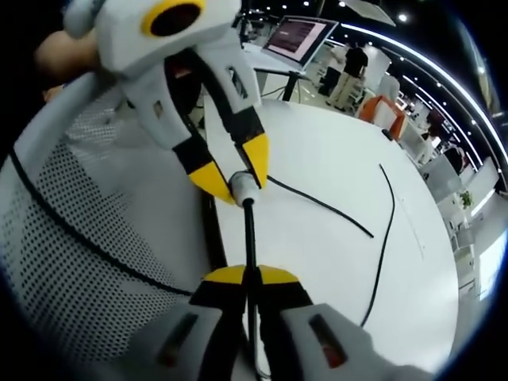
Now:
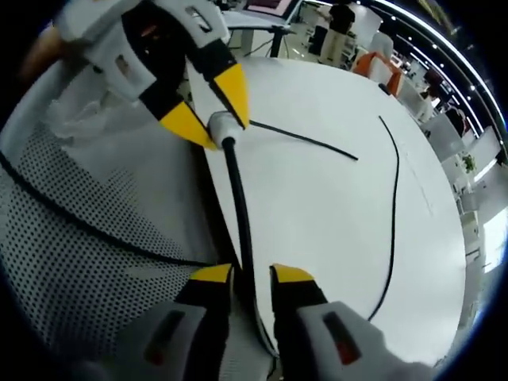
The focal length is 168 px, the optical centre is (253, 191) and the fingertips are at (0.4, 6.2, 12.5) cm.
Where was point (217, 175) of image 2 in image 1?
[224, 220]
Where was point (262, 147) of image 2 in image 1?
[273, 203]
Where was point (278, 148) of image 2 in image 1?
[286, 206]
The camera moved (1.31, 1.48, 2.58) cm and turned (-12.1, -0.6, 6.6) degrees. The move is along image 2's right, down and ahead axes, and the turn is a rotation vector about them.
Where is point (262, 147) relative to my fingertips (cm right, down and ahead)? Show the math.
In image 1: (273, 203)
Lens distortion: too large to triangulate
Depth ≈ 27.6 cm
Right of the camera ≈ 1.4 cm
Down from the camera ≈ -7.5 cm
Offset = (right, down, depth) - fingertips = (1.4, -7.5, 27.6) - (0.4, 6.2, 12.5) = (1.0, -13.7, 15.1) cm
Between the fingers? no
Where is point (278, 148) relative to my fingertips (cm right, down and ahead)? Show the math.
In image 1: (286, 206)
Lens distortion: too large to triangulate
Depth ≈ 28.1 cm
Right of the camera ≈ 4.2 cm
Down from the camera ≈ -7.6 cm
Offset = (right, down, depth) - fingertips = (4.2, -7.6, 28.1) - (0.4, 6.2, 12.5) = (3.8, -13.8, 15.6) cm
Between the fingers? no
